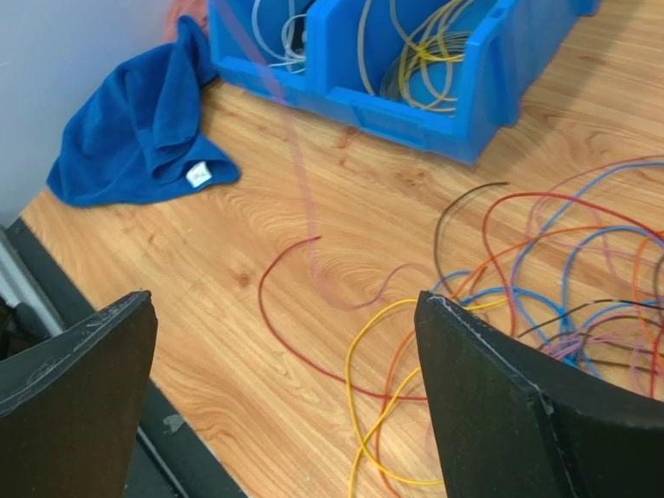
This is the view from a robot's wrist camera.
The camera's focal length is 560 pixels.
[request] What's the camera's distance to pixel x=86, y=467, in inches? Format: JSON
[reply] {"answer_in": 3.8}
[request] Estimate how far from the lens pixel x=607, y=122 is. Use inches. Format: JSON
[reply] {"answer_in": 17.5}
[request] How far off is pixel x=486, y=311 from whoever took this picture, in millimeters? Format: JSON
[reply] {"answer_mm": 399}
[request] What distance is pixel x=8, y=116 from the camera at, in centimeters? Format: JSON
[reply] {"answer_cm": 65.9}
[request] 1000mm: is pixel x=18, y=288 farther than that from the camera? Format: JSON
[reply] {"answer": false}
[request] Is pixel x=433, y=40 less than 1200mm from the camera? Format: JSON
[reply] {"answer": true}
